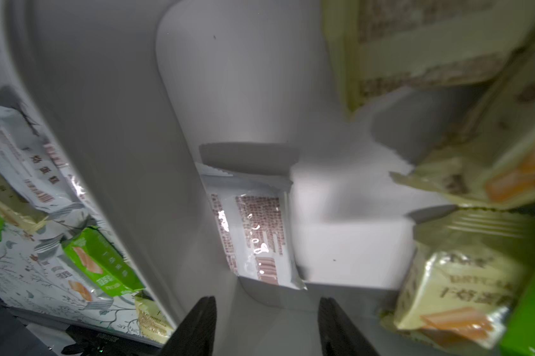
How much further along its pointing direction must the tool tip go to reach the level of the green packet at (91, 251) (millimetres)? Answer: 78 mm.
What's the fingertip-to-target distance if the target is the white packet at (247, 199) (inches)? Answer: 1.9 in.
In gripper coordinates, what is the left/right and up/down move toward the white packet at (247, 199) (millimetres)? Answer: Left 11 mm / up 36 mm.
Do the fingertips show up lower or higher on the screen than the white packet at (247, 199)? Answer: Lower.
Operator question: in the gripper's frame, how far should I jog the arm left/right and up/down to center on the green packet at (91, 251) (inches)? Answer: Left 6.1 in / down 1.7 in.
